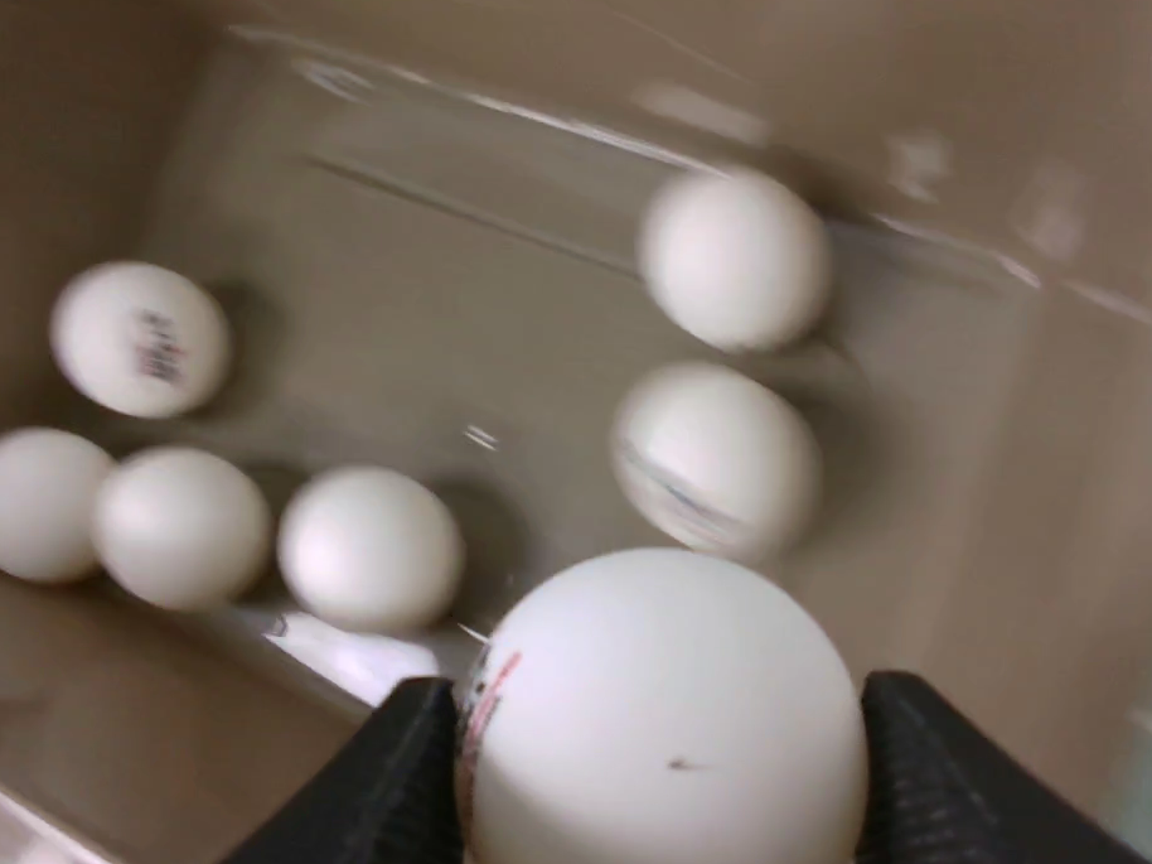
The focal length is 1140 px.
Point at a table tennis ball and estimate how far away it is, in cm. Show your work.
Pixel: (663, 720)
Edge pixels: (461, 723), (861, 723)
Apparent size = 861 − 461 = 400 px
True size ≈ 3.7 cm
Depth = focal length × true size / apparent size = 1140 × 3.7 / 400 = 10.5 cm
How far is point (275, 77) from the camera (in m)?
0.342
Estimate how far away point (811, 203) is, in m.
0.293
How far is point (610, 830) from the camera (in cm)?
9.5
